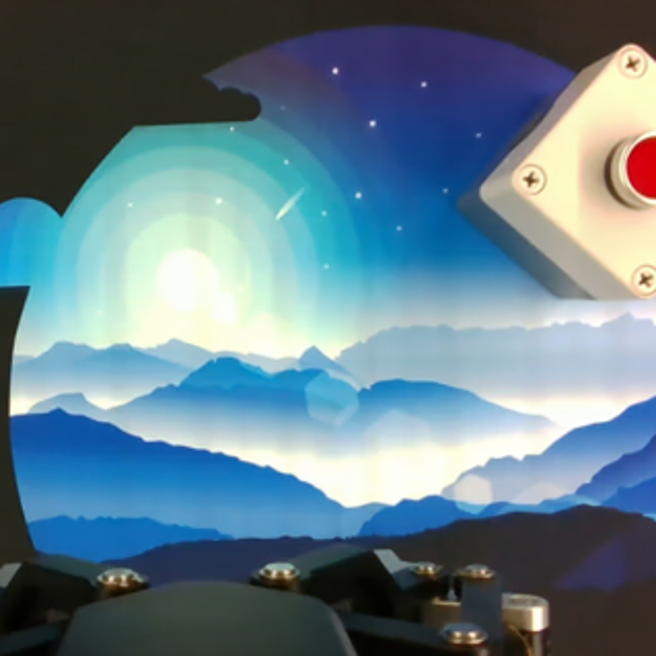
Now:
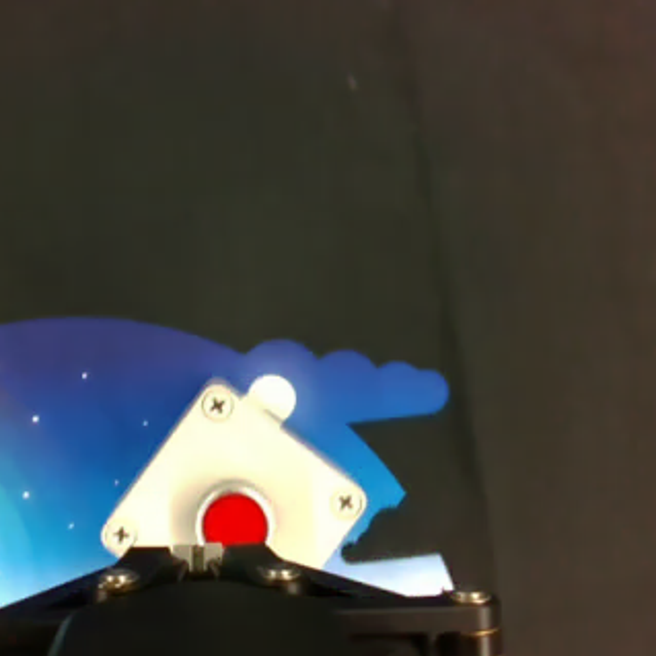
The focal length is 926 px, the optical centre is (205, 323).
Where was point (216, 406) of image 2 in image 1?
[631, 64]
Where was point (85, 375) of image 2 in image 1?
[424, 85]
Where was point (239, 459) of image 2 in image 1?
[650, 115]
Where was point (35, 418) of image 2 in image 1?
[373, 123]
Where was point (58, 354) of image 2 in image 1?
[400, 62]
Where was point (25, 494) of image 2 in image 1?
[358, 195]
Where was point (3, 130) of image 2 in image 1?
out of view
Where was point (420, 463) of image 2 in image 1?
out of view
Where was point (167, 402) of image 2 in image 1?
[502, 116]
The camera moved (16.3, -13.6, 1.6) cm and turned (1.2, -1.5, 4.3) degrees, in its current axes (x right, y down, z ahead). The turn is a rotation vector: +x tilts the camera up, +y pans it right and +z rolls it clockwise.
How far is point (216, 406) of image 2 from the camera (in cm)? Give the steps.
Match in image 1: (631, 64)
Lens distortion: small
With the camera's turn undone = (631, 64) rotated by (-1.2, 1.5, -4.3) degrees = (638, 50)
Disparity in x = 638 - 216 = 422 px
Pixels from centre = 638 - 205 = 433 px
Depth = (focal length * move right - pixels from centre * move ahead) / disparity = (926 * 16.3 - 433 * 1.6) / 422 = (15093.8 - 692.8) / 422 = 14401 / 422 = 34.1 cm
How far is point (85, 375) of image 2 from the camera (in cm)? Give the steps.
Match in image 1: (424, 85)
Lens distortion: small
With the camera's turn undone = (424, 85) rotated by (-1.2, 1.5, -4.3) degrees = (431, 87)
Disparity in x = 431 - 85 = 346 px
Pixels from centre = 431 - 205 = 226 px
Depth = (focal length * move right - pixels from centre * move ahead) / disparity = (926 * 16.3 - 226 * 1.6) / 346 = (15093.8 - 361.6) / 346 = 14732.2 / 346 = 42.6 cm
